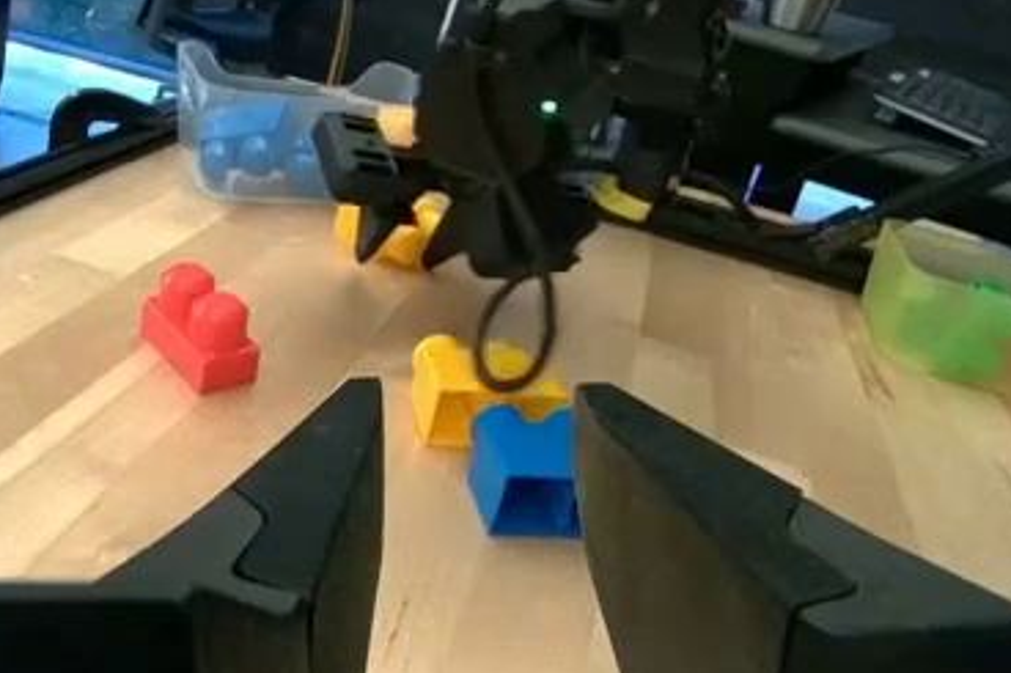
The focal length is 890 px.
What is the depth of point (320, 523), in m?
0.069
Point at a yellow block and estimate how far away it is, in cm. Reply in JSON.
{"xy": [451, 396], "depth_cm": 40.7}
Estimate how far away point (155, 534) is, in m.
0.330
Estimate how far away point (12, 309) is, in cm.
45.0
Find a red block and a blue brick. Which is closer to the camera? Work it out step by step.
Red block: pixel (193, 317), depth ~ 41.7 cm
Blue brick: pixel (523, 457), depth ~ 36.4 cm
Compare the depths: 36.4 < 41.7
Closer to the camera: blue brick
